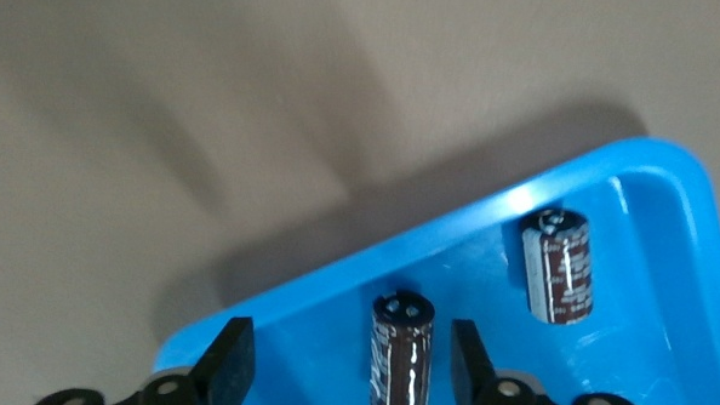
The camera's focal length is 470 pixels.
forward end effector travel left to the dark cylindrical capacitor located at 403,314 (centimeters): 5.4
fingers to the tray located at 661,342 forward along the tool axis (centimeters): 8.9
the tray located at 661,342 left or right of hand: right
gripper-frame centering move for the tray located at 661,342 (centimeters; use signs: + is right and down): [16.4, 3.6]
